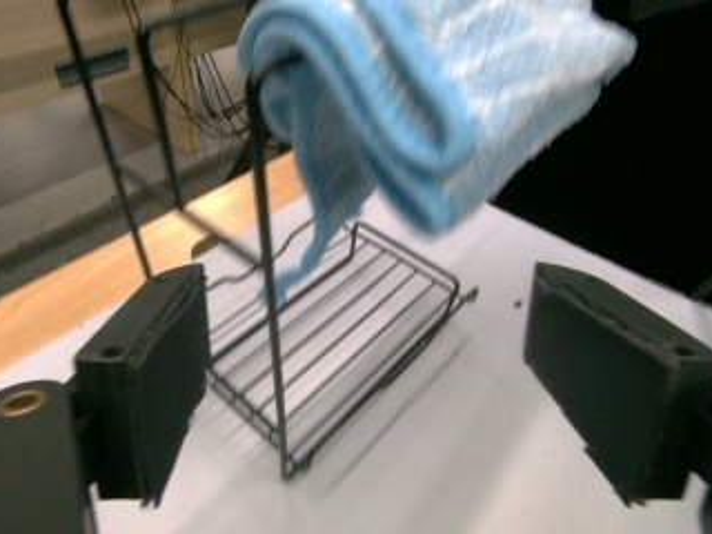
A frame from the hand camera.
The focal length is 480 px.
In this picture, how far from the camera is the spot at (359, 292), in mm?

435 mm.

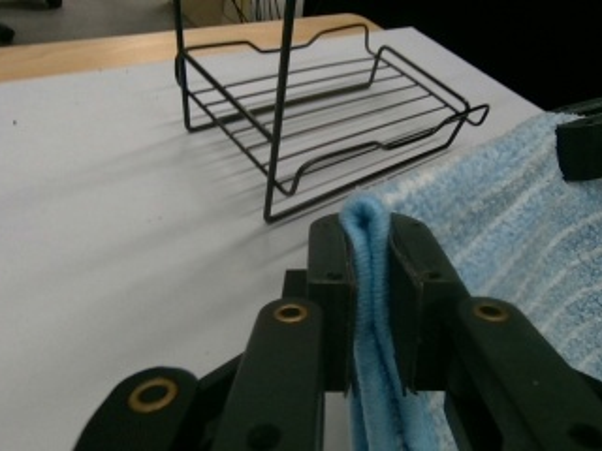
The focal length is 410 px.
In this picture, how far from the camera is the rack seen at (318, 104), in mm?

371 mm.

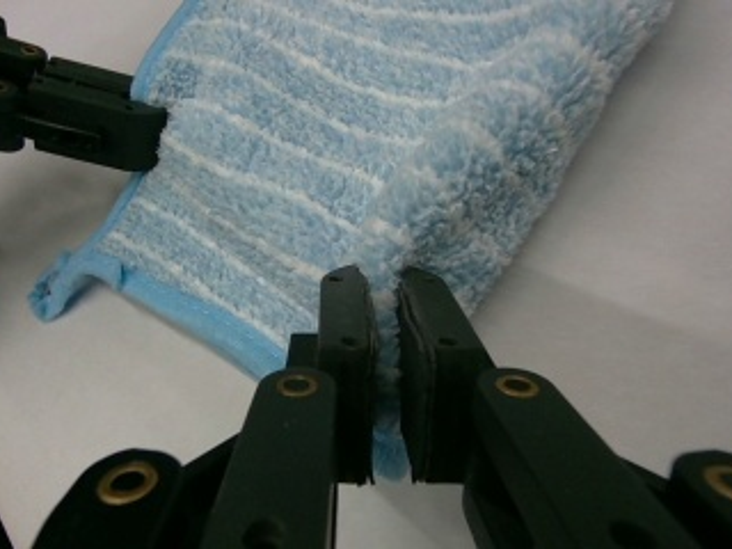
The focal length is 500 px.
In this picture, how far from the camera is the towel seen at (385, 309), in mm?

92 mm.

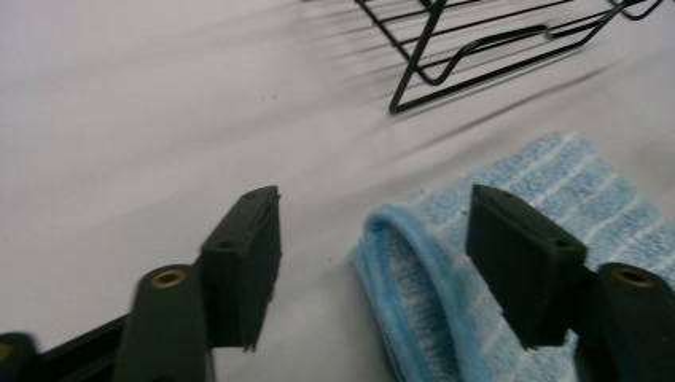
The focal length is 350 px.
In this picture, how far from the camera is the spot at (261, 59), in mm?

197 mm.

